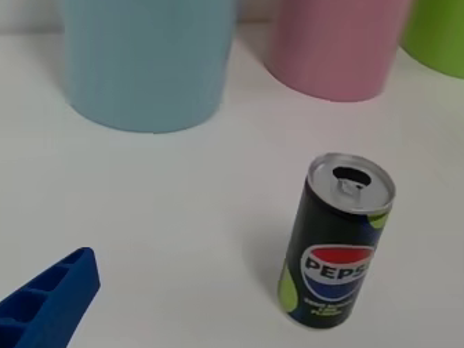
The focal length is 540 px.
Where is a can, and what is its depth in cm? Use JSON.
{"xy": [339, 242], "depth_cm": 30.5}
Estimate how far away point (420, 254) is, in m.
0.423
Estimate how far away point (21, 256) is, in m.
0.350
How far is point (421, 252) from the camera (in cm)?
42.6
